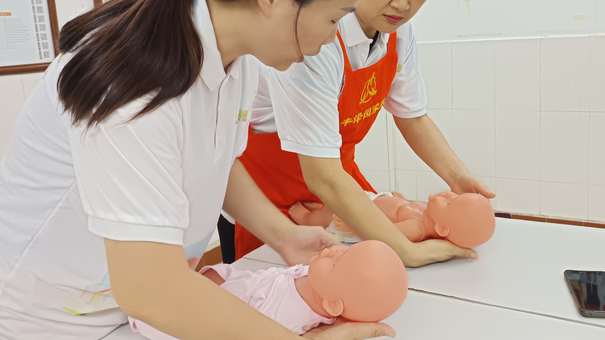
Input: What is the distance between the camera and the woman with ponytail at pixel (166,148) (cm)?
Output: 67.5
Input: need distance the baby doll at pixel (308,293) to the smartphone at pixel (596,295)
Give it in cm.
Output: 44.6
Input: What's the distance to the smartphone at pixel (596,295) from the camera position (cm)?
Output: 92.5
